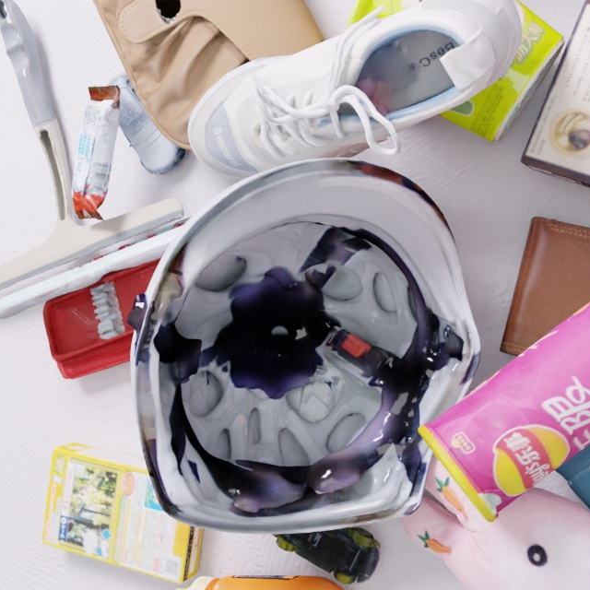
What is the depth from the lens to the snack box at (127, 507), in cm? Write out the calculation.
Edge pixels: (48, 489), (201, 535)
Real size across the line of sight: about 13.5 cm
Size in the image = sqrt((201 - 48)^2 + (535 - 489)^2) = 160 px
Focal length: about 850 px
Depth = focal length * real size / size in the image = 850 * 13.5 / 160 = 71.7 cm
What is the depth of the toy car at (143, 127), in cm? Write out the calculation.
Edge pixels: (108, 83), (174, 168)
Real size across the line of sight: about 8.8 cm
Size in the image = sqrt((174 - 108)^2 + (168 - 83)^2) = 108 px
Depth = focal length * real size / size in the image = 850 * 8.8 / 108 = 69.3 cm
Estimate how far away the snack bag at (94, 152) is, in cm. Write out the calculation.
Edge pixels: (106, 85), (83, 219)
Real size across the line of sight: about 10.6 cm
Size in the image = sqrt((106 - 83)^2 + (219 - 85)^2) = 136 px
Depth = focal length * real size / size in the image = 850 * 10.6 / 136 = 66.2 cm
